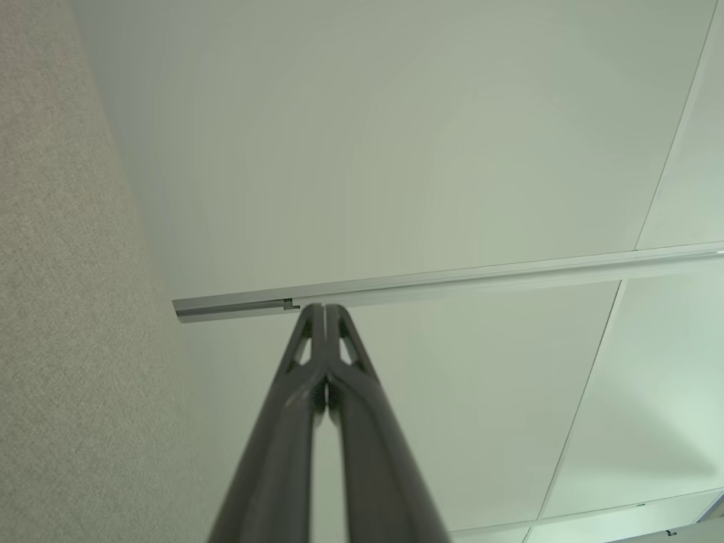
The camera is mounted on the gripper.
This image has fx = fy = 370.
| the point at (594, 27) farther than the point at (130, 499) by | 39.0 centimetres |
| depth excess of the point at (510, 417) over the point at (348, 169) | 41.4 centimetres |
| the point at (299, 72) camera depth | 60.5 centimetres |
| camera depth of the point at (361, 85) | 63.0 centimetres |
